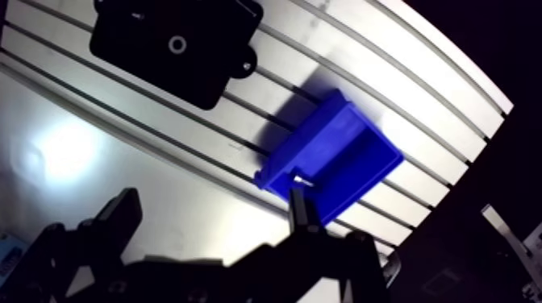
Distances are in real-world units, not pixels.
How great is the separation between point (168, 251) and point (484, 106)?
58.2cm

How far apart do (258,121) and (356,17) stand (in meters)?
0.186

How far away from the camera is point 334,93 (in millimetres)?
372

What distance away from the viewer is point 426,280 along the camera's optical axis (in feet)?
6.437

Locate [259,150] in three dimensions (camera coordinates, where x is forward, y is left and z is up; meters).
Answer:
(0.436, 0.012, 0.014)

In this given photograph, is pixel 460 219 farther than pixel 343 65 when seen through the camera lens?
Yes

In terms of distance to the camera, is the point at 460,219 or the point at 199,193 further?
the point at 460,219

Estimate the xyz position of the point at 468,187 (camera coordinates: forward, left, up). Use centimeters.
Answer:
(152.9, -117.2, -16.1)

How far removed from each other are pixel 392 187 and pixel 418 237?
1.546 meters

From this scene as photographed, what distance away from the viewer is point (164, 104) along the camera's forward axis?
40.8 cm

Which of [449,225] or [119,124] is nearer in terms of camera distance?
[119,124]

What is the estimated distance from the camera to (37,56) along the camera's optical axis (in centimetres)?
37.0

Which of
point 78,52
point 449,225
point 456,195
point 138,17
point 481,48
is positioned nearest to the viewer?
point 138,17

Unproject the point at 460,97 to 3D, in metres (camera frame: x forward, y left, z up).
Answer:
(0.370, -0.274, 0.089)

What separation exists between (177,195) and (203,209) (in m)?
0.046

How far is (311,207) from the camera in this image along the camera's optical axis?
15.1 cm

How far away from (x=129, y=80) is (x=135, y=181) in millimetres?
161

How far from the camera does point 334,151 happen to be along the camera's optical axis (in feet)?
1.393

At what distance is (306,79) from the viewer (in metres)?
0.378

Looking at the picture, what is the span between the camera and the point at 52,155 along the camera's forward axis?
0.446 m

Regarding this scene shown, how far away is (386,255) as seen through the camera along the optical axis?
52.1 centimetres

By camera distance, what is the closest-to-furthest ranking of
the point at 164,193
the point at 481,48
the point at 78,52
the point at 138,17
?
the point at 138,17 → the point at 78,52 → the point at 164,193 → the point at 481,48

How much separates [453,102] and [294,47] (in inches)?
9.33
